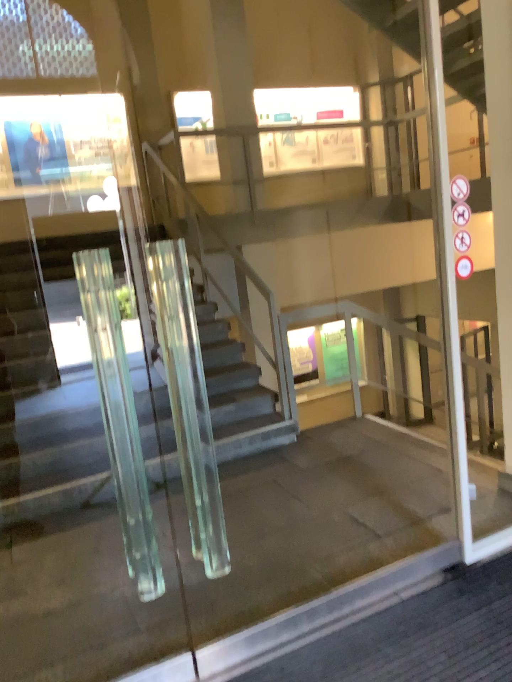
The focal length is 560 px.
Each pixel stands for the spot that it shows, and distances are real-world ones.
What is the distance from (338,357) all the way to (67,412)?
2.08 meters

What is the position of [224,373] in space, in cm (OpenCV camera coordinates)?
(-25, 32, 463)

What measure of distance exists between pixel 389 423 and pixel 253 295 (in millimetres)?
1442

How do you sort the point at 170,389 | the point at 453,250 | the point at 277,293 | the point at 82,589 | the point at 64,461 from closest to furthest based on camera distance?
the point at 170,389, the point at 453,250, the point at 82,589, the point at 64,461, the point at 277,293

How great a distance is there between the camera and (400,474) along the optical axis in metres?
3.38

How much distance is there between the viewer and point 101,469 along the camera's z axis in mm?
3699

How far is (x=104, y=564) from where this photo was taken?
9.23ft

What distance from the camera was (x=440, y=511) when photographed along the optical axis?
2.92 m

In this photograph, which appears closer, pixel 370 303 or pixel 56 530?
pixel 56 530

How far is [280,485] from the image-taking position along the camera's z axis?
136 inches

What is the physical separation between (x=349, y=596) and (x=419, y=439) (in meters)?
1.81

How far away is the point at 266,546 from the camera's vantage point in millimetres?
2789

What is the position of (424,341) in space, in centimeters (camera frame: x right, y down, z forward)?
(108, 5, 359)

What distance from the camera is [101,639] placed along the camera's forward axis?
7.38 feet

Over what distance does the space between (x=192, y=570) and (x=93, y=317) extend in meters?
1.39

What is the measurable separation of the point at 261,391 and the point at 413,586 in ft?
7.41

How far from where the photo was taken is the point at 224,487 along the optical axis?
351 centimetres

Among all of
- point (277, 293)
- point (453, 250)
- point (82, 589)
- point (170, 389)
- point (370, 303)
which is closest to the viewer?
point (170, 389)

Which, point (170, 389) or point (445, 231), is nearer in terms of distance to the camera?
point (170, 389)

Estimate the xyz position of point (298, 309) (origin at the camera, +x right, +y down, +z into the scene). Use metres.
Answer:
(0.34, -0.19, 4.32)

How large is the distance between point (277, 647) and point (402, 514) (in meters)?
1.10

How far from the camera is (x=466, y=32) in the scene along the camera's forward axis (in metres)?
3.73

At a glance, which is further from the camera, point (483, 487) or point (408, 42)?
point (408, 42)
